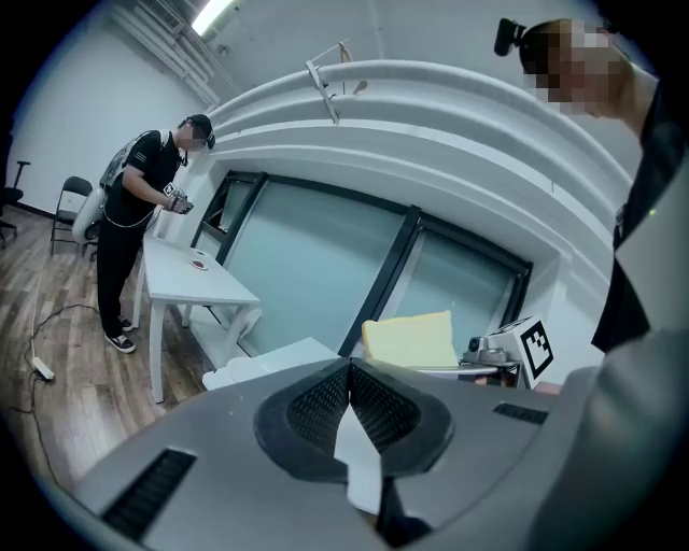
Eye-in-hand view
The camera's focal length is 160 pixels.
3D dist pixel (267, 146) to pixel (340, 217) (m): 1.12
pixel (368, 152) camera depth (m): 0.94
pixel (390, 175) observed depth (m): 0.84
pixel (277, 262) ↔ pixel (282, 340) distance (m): 0.69
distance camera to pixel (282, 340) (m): 1.26
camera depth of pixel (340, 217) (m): 1.26
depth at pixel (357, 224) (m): 1.21
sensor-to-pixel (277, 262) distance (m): 1.38
